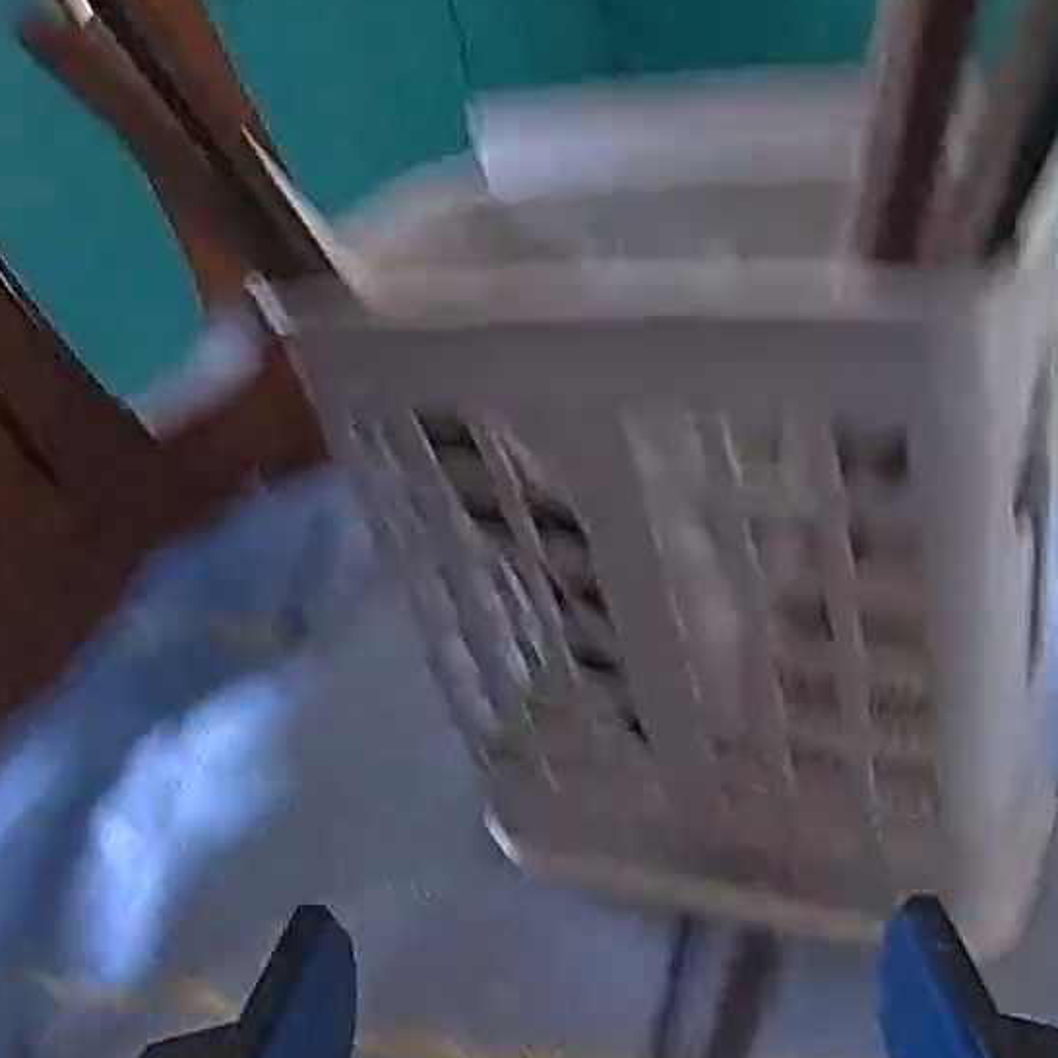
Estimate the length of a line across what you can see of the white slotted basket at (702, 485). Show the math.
Real size ≈ 18.8 cm
Edge pixels: (656, 906), (680, 83)
Apparent size = √((680 - 656)² + (906 - 83)²) = 823 px
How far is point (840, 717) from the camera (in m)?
0.219
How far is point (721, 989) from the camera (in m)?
0.259
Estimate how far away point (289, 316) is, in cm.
21.2
